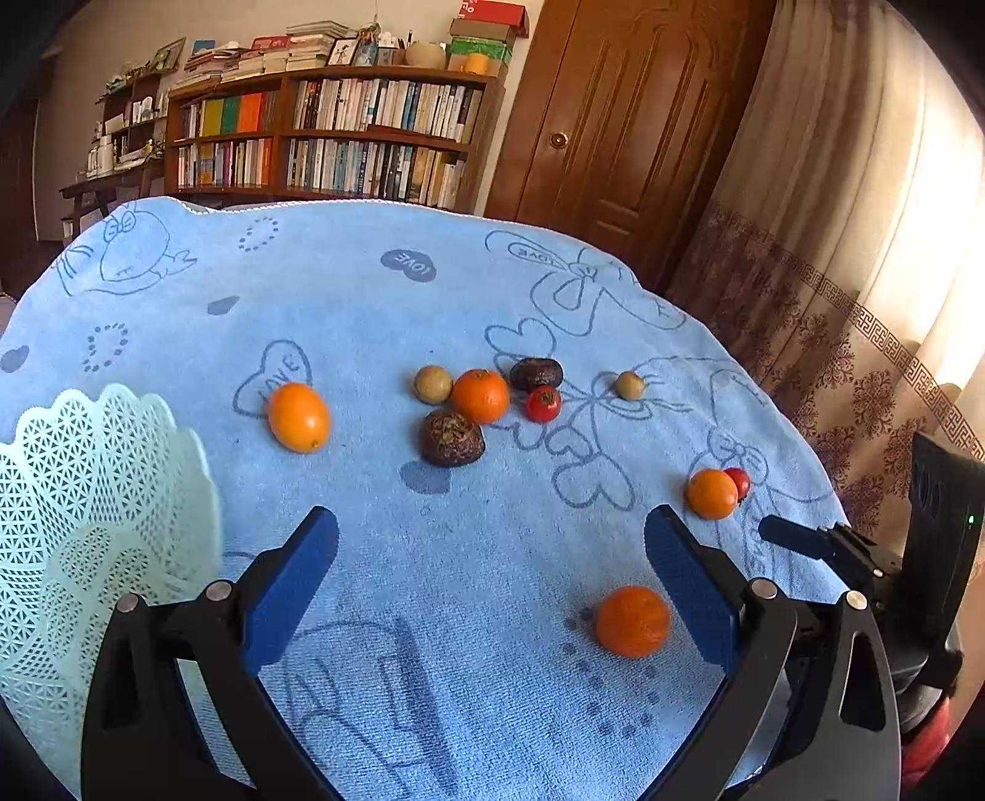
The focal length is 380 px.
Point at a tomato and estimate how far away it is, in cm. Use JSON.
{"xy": [542, 404], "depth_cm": 26.6}
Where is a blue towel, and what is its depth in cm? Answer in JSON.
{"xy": [431, 296], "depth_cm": 36.7}
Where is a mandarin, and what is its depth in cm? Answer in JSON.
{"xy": [481, 396], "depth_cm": 24.7}
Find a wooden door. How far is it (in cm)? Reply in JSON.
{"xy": [622, 117], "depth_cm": 106.6}
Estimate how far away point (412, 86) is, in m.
0.967
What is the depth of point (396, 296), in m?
0.352
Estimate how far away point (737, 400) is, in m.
0.356
